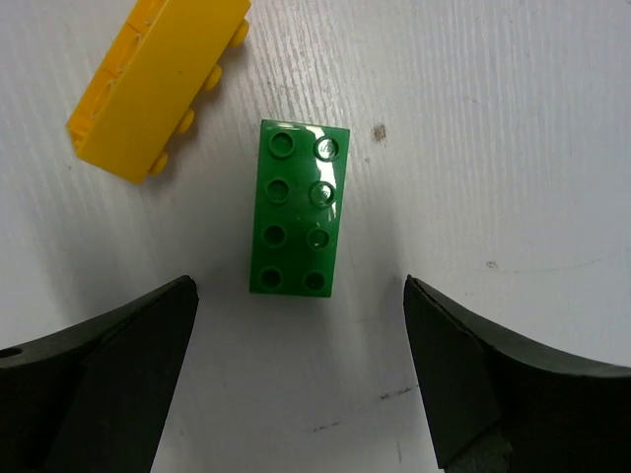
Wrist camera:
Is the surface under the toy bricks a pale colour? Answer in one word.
Yes

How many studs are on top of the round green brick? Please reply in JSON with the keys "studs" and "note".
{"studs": 8, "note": "The green brick is rectangular, not round."}

Say whether the orange lego at <158, 84> is located less than 18 cm from the camera that shot this. Reply YES or NO.
YES

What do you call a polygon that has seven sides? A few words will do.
A heptagon

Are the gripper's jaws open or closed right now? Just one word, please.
Open

